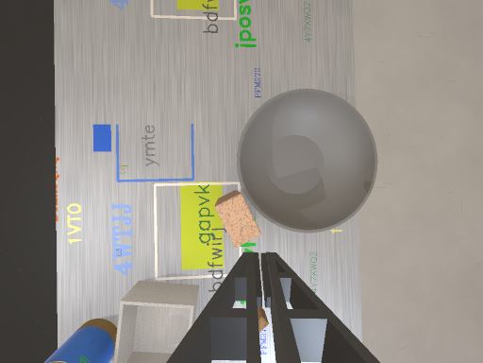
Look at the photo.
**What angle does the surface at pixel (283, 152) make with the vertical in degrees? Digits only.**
90

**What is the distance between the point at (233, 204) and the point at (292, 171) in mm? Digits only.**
131

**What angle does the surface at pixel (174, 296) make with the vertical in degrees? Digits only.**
0

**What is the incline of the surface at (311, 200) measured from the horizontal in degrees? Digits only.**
32

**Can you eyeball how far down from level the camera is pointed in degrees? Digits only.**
86

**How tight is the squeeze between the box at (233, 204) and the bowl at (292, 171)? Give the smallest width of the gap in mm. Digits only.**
5

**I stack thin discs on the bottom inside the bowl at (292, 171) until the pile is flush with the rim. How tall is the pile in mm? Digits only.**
45

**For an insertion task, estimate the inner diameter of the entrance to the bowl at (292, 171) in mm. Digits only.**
142

